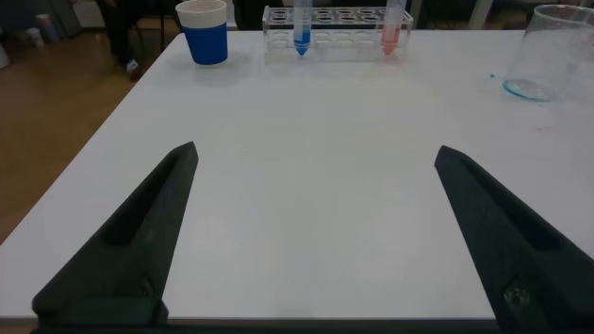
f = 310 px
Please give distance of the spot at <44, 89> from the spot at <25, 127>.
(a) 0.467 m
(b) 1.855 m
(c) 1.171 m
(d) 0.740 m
a
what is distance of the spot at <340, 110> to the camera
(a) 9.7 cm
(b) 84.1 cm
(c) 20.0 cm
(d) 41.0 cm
d
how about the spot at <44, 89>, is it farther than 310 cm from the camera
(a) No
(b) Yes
a
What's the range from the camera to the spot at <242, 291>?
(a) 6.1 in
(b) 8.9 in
b
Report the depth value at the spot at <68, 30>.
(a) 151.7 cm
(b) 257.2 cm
b
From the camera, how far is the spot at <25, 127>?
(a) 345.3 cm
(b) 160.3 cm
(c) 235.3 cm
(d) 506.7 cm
b
